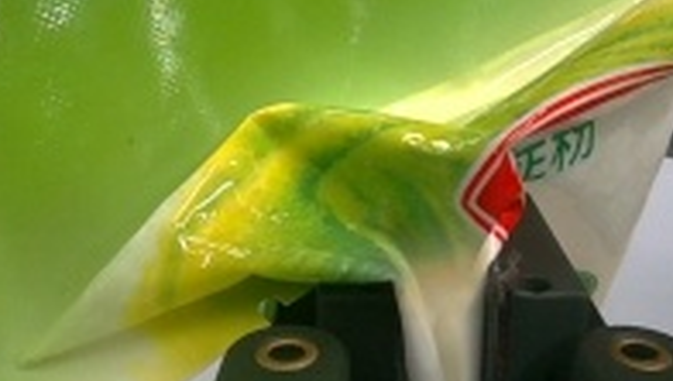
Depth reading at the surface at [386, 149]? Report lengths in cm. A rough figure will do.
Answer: That's 9cm.
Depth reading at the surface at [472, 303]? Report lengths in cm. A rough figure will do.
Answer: That's 8cm.
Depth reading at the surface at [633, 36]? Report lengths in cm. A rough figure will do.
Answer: That's 9cm.
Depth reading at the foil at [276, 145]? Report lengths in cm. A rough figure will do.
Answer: That's 9cm.
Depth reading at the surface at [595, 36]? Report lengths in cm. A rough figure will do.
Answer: That's 9cm.
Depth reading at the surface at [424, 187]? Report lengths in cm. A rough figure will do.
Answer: That's 9cm.
